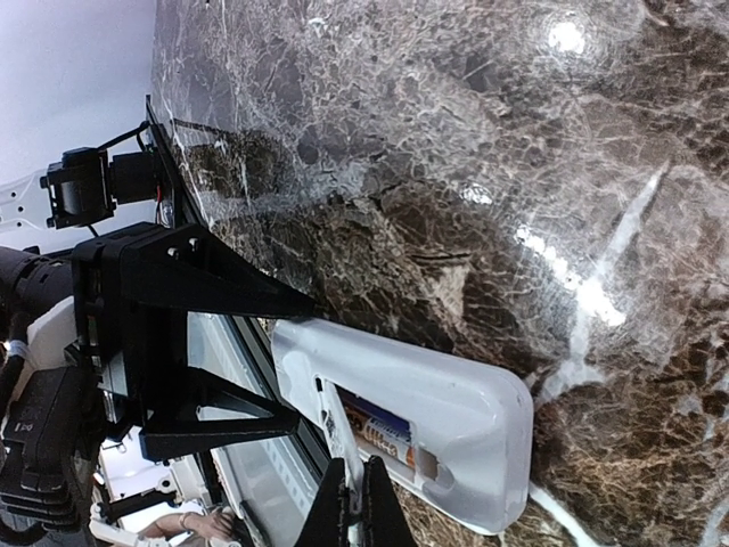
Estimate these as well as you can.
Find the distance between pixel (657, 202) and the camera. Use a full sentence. Pixel (657, 202) lies at roughly 5.6cm from the camera.
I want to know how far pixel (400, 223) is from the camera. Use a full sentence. The camera is separated from pixel (400, 223) by 11.6cm.
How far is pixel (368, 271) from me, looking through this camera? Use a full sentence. The range from the camera to pixel (368, 271) is 13.5cm.
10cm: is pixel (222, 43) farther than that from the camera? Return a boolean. true
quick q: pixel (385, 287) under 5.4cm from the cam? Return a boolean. false
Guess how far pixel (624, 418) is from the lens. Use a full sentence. From the lens, pixel (624, 418) is about 6.7cm away.
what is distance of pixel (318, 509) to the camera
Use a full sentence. From the viewpoint of this photo, pixel (318, 509) is 6.8cm away.
